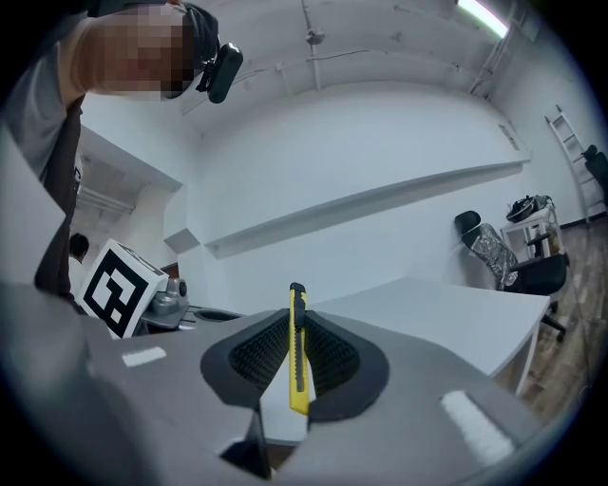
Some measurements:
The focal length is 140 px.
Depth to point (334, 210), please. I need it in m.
1.22
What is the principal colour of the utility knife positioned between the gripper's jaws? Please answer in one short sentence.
The utility knife is principally yellow.
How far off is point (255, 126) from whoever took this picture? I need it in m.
1.36
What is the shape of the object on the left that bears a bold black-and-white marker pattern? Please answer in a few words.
Cube-like, with flat faces
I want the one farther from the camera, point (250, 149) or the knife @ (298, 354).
point (250, 149)
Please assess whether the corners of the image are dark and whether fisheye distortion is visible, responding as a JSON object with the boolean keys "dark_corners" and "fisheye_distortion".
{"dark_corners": true, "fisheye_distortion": true}
